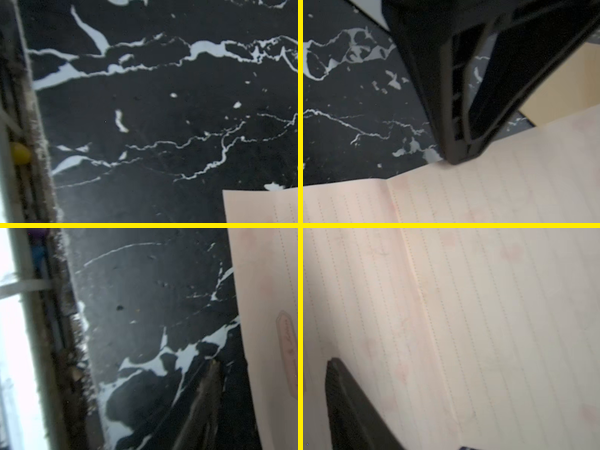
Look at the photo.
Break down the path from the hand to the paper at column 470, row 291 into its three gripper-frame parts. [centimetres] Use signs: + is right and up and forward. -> (10.2, 0.1, 4.2)
